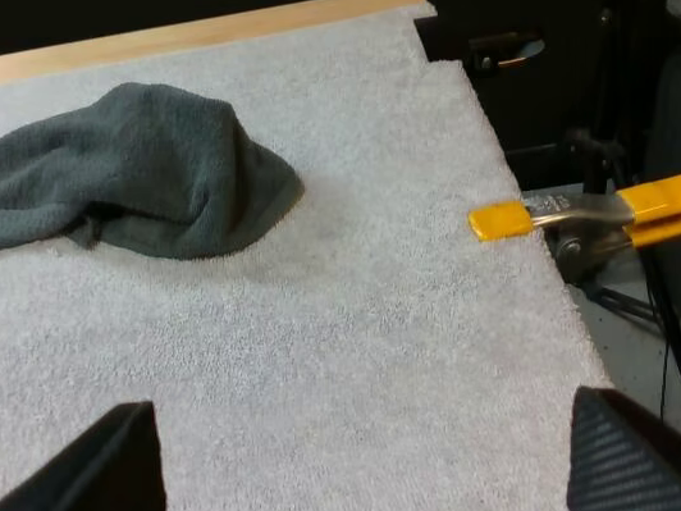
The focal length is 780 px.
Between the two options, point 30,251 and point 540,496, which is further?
point 30,251

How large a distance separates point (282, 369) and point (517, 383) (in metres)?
0.117

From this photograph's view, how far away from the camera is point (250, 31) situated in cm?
61.7

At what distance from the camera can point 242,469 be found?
1.166 feet

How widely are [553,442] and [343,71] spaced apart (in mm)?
321

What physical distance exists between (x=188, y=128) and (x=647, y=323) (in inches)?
33.11

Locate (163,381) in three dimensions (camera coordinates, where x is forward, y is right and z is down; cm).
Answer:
(39.6, -9.1, 6.4)

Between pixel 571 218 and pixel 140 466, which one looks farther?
pixel 571 218

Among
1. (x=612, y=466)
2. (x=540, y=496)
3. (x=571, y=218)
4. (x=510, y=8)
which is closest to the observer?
(x=612, y=466)

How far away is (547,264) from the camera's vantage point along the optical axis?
0.433 metres

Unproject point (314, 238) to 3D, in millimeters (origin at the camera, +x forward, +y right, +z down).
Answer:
(464, -16, -10)

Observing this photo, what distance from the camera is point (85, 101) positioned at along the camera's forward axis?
1.910 feet

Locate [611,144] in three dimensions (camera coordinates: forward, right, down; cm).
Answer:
(92.9, 31.7, -13.0)

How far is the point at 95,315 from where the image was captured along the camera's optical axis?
1.423ft

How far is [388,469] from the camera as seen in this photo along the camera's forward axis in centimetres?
35.0

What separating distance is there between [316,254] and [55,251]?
0.163m

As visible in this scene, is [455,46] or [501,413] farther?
[455,46]

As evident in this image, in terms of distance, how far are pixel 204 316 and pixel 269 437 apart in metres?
0.090

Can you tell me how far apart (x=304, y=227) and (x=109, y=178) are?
0.118 m

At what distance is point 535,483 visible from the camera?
13.41 inches

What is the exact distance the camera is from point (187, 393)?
389 mm

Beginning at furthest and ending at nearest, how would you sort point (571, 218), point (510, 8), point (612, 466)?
1. point (510, 8)
2. point (571, 218)
3. point (612, 466)

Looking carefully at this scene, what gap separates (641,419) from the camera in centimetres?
9.9
